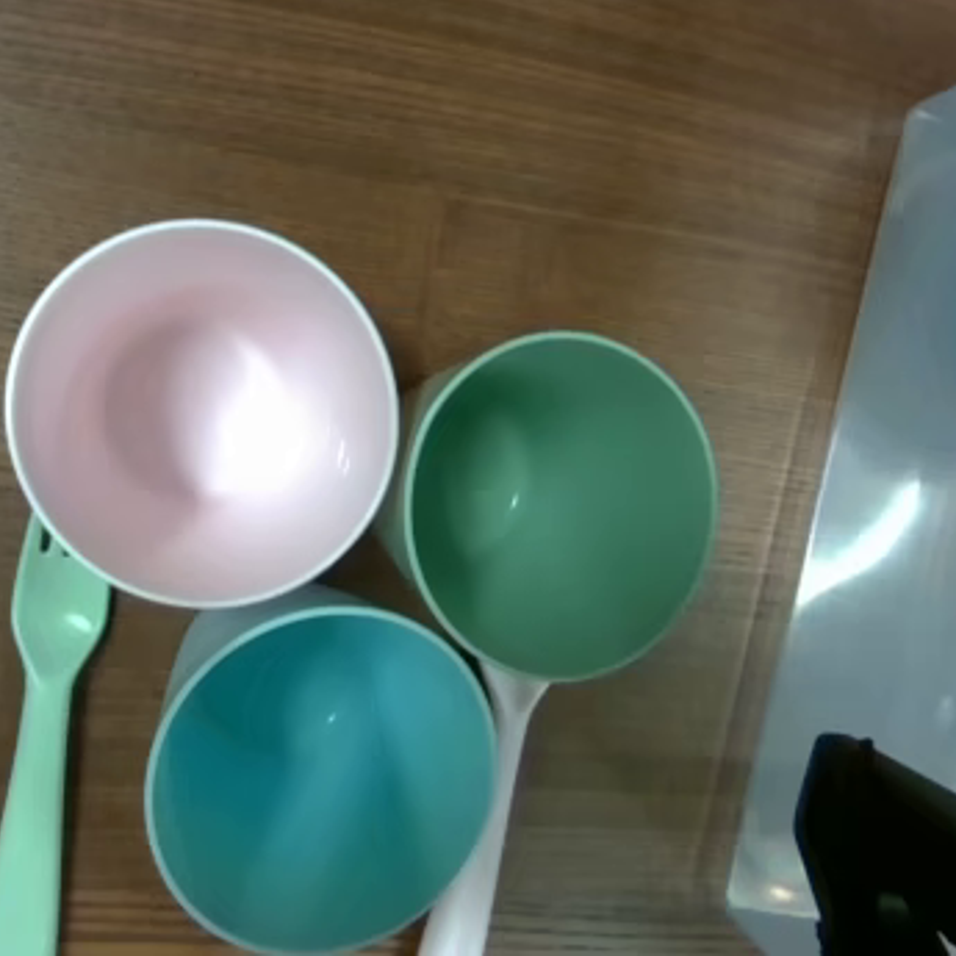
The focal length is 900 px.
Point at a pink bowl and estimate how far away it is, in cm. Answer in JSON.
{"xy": [200, 386], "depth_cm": 25.4}
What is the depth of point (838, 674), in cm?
29.8
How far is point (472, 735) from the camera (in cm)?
20.3
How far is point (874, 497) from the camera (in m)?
0.294
